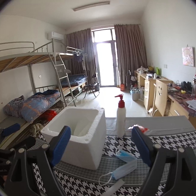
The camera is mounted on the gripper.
Measured from the camera, the blue face mask @ x=128, y=167 is 0.7 feet away.
Along the camera's viewing axis, the red-capped pump bottle @ x=120, y=117 is 1.2 feet out.
The range from the camera to pixel x=111, y=47 is 11.2 feet.
Pixel x=119, y=78 appears at a camera distance of 12.3 feet.
Pixel x=125, y=96 has a depth from the camera of 9.3 feet.
Between the blue face mask @ x=128, y=167 and pixel x=110, y=28, the distance is 14.1 feet.
As the crow flies, pixel x=102, y=93 to the red-capped pump bottle @ x=120, y=117 is 9.9 feet.
Seen from the camera, pixel x=102, y=93 lies at a depth of 11.0 feet.
